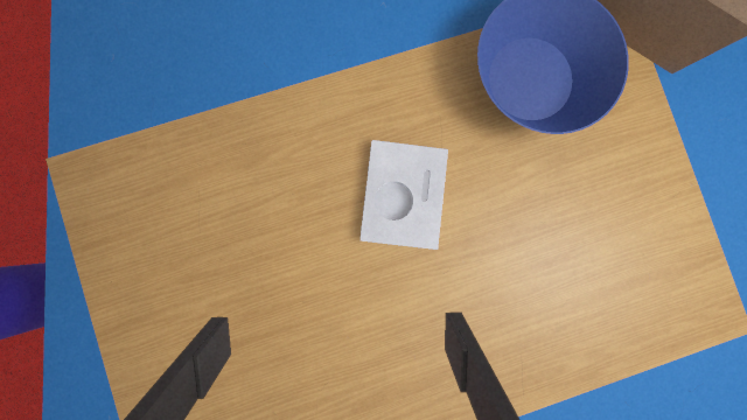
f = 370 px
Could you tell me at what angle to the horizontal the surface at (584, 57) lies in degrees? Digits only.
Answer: 60
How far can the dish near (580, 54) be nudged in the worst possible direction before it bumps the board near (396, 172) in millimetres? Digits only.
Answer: 62
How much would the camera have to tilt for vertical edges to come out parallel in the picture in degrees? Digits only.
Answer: 86
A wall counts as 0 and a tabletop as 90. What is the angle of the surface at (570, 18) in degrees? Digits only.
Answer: 29
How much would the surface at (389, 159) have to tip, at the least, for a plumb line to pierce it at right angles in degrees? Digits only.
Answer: 0
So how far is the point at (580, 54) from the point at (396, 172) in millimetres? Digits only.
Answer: 234
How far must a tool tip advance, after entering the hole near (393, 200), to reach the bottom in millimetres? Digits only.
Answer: 13
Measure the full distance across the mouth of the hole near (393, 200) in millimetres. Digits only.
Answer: 40
